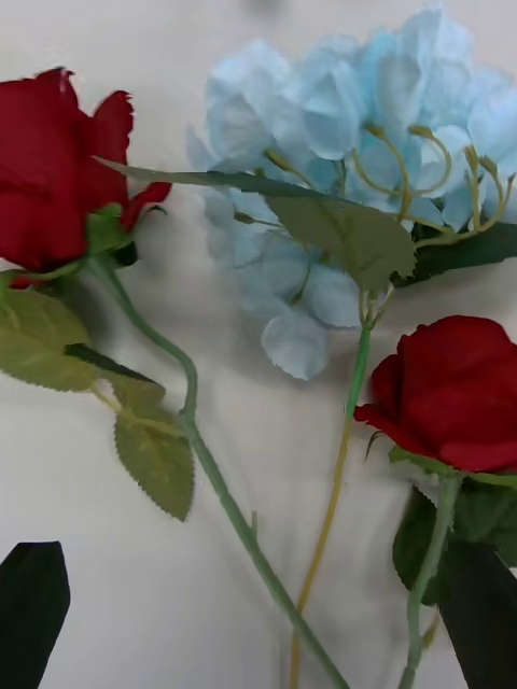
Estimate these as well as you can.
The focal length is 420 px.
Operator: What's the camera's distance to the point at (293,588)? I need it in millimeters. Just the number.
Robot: 211
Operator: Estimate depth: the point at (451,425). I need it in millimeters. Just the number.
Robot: 168
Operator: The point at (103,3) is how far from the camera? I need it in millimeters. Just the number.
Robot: 216
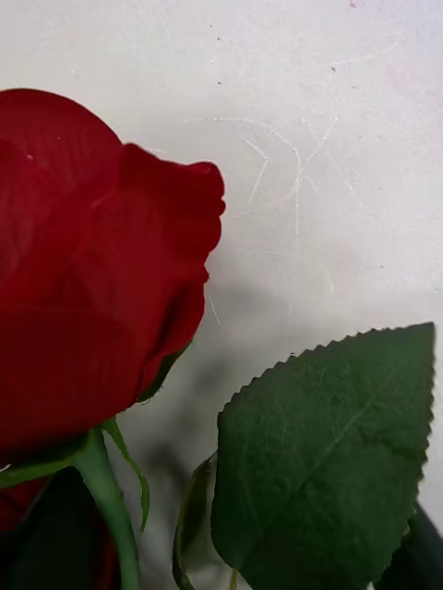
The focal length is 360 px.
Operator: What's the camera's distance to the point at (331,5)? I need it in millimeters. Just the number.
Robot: 105
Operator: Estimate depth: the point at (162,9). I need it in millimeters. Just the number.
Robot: 108
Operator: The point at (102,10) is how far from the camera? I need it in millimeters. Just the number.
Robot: 110
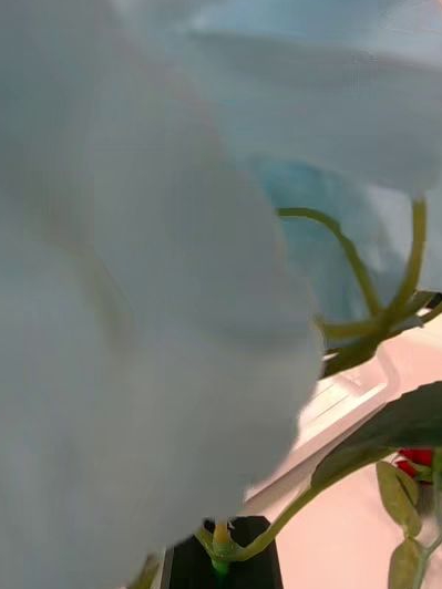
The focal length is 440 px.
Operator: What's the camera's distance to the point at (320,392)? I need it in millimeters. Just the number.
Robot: 696
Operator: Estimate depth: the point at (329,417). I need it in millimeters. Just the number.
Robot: 628
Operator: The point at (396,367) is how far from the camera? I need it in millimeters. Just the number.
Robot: 668
